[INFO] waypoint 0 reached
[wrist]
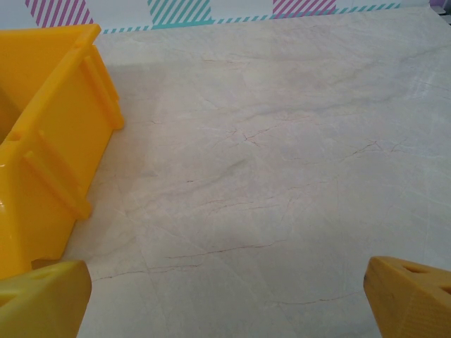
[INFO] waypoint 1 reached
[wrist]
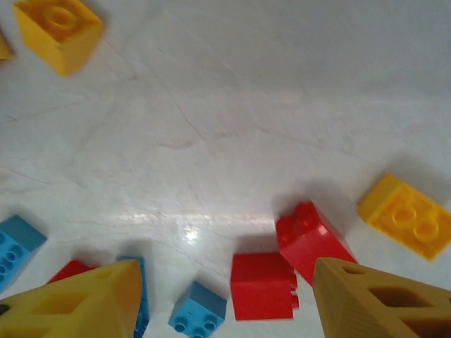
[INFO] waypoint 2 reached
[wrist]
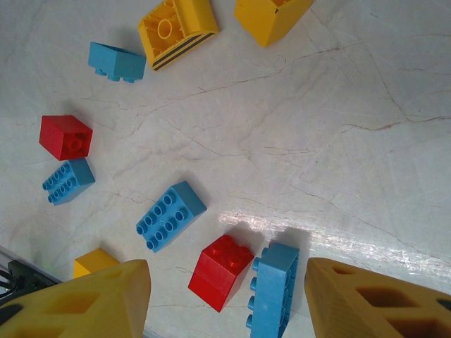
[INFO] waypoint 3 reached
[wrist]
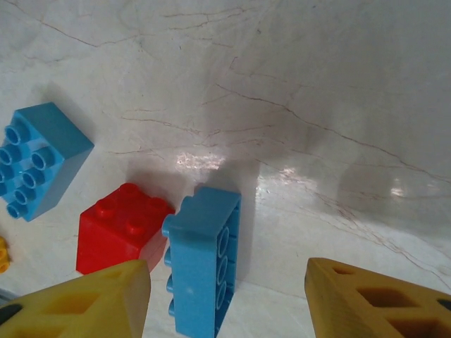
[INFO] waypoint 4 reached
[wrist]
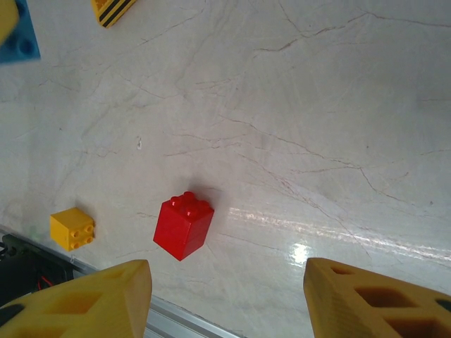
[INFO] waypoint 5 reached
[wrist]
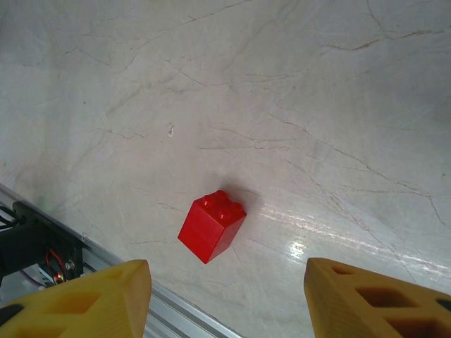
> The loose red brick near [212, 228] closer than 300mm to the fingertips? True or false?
True
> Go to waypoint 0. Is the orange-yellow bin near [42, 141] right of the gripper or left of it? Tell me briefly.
Pretty sure it's left.
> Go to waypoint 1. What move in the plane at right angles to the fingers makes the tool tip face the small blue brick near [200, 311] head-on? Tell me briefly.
18mm to the left and 109mm down, roughly.
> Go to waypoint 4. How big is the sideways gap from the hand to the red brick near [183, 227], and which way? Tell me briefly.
Maybe 31mm to the left.
